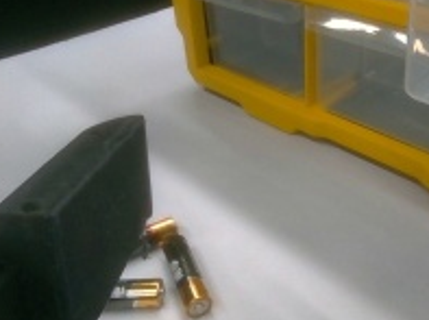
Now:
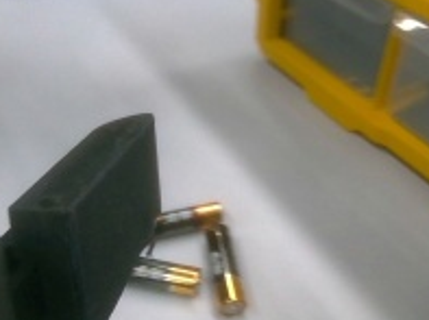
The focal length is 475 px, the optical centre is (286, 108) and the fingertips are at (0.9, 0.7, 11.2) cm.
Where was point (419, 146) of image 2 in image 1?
[356, 131]
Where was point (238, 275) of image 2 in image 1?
[200, 276]
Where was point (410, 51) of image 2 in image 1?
[327, 42]
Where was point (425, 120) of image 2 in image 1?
[358, 106]
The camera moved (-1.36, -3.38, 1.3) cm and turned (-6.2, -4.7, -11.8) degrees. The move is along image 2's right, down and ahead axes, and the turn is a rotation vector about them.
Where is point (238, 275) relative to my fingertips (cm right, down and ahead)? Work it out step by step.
Match in image 1: (200, 276)
Lens distortion: small
Corrected for the turn = (200, 276) rotated by (6.2, 4.7, 11.8) degrees = (216, 202)
Shift in y = 202 - 275 = -73 px
Pixels from centre = 202 - 108 = 94 px
Depth = (focal length * move down - pixels from centre * move ahead) / shift = (475 * (-3.38) - 94 * 1.3) / (-73) = (-1605.5 - 122.2) / (-73) = -1727.7 / (-73) = 23.7 cm
Right of the camera = (x - centre x) * depth / focal length = (238 - 286) * 23.7 / 475 = -2.4 cm
Down from the camera = (y - centre y) * depth / focal length = (275 - 108) * 23.7 / 475 = 8.3 cm
From the fingertips = (right, down, depth) - fingertips = (-2.4, 8.3, 23.7) - (0.9, 0.7, 11.2) = (-3.3, 7.6, 12.5) cm
Between the fingers? no
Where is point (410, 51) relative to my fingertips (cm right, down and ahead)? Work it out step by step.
Match in image 1: (327, 42)
Lens distortion: small
Corrected for the turn = (327, 42) rotated by (6.2, 4.7, 11.8) degrees = (386, 2)
Shift in y = 2 - 51 = -49 px
Pixels from centre = 2 - 108 = -106 px
Depth = (focal length * move down - pixels from centre * move ahead) / shift = (475 * (-3.38) - (-106) * 1.3) / (-49) = (-1605.5 - (-137.8)) / (-49) = -1467.7 / (-49) = 30.0 cm
Right of the camera = (x - centre x) * depth / focal length = (410 - 286) * 30.0 / 475 = 7.8 cm
Down from the camera = (y - centre y) * depth / focal length = (51 - 108) * 30.0 / 475 = -3.6 cm
From the fingertips = (right, down, depth) - fingertips = (7.8, -3.6, 30.0) - (0.9, 0.7, 11.2) = (6.9, -4.3, 18.8) cm
Between the fingers? no
